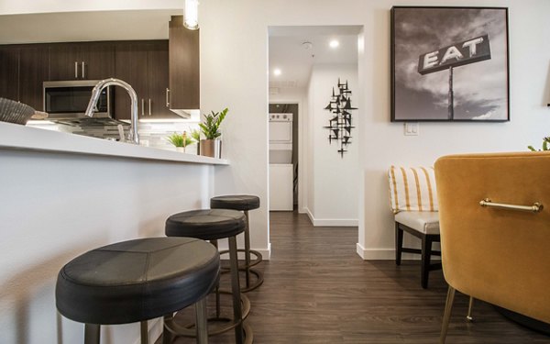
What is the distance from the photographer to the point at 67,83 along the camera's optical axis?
2770mm

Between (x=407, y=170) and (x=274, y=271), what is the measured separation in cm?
143

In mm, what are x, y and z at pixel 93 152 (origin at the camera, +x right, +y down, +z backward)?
(-443, -47, -577)

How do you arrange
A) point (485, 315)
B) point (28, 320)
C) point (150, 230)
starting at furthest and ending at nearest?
point (485, 315) → point (150, 230) → point (28, 320)

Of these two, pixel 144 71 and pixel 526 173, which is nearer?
pixel 526 173

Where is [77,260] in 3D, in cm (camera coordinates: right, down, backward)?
(-44, 20, -52)

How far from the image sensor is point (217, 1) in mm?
2205

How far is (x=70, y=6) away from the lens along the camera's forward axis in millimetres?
2242

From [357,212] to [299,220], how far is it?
0.93m

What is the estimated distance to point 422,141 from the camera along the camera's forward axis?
7.14 ft

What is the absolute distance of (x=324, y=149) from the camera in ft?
11.6

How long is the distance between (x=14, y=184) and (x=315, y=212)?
3.23m

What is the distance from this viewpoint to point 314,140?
3.55 metres

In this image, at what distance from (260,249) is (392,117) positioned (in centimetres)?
170

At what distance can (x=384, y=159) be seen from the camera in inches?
85.8

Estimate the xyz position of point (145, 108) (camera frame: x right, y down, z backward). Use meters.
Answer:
(-1.57, -0.76, -2.86)

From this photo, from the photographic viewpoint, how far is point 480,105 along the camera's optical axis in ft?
6.89

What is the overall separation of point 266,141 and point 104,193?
154 centimetres

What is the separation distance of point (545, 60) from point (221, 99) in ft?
9.81

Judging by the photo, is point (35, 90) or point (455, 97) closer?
point (455, 97)

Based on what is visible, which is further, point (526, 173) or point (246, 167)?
point (246, 167)

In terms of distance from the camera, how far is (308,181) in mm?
4273

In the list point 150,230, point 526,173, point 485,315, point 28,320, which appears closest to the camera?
point 28,320
